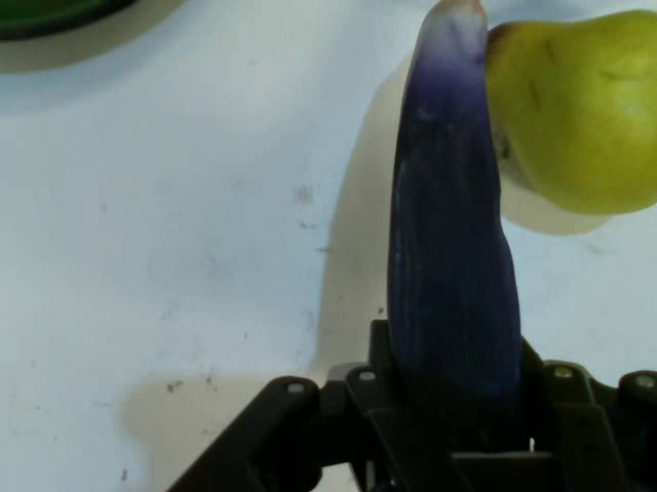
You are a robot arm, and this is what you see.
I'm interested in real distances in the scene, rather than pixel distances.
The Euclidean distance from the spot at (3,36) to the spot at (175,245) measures 0.108 m.
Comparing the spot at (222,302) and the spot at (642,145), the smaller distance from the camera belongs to the spot at (642,145).
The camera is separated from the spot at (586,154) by 0.218 m.
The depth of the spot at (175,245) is 0.274 m.
